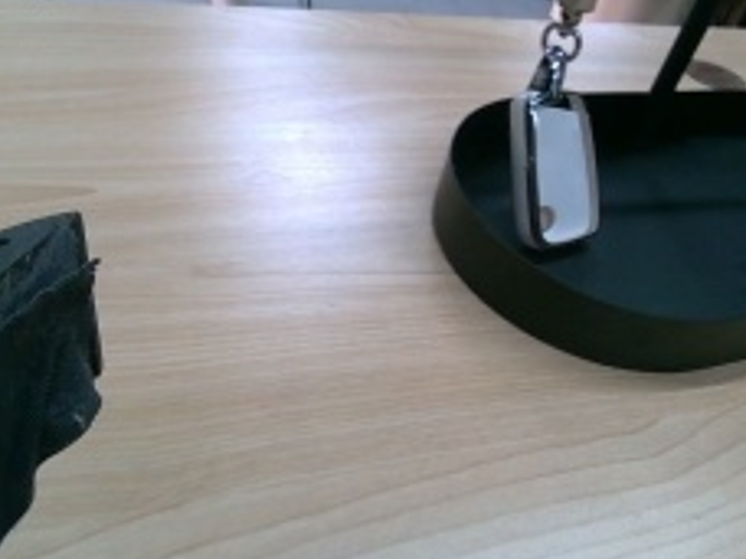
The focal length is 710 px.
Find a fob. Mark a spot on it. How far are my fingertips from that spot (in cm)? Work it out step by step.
Where the fingertips would meet: pixel (436, 238), depth ≈ 11.2 cm
Fob: pixel (554, 138), depth ≈ 30.0 cm
Ahead = object depth - fingertip depth = 30.0 - 11.2 = 18.8 cm
Right of the fingertips ≈ 6.7 cm
Down from the fingertips ≈ -3.9 cm
Distance = sqrt(ahead^2 + right^2 + down^2) = sqrt(18.8^2 + 6.7^2 + (-3.9)^2) = 20.3 cm
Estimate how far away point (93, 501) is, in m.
0.192
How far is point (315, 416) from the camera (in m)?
0.226
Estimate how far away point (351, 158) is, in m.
0.345
